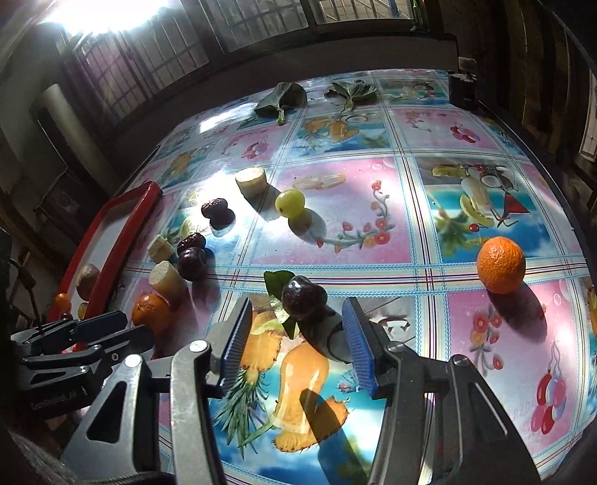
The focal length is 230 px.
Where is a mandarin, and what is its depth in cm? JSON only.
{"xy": [492, 266], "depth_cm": 9.4}
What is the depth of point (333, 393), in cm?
10.9
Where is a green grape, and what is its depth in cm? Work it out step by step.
Position in the image: (291, 201)
Edge pixels: (276, 210), (304, 196)
Size in the image = sqrt((304 - 276)^2 + (210 - 196)^2) = 31 px
True size: about 2.6 cm
Depth = focal length * true size / size in the image = 230 * 2.6 / 31 = 19.3 cm
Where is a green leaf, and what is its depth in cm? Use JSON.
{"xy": [276, 280], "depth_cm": 15.8}
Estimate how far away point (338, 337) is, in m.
0.129
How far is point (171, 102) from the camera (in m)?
1.195
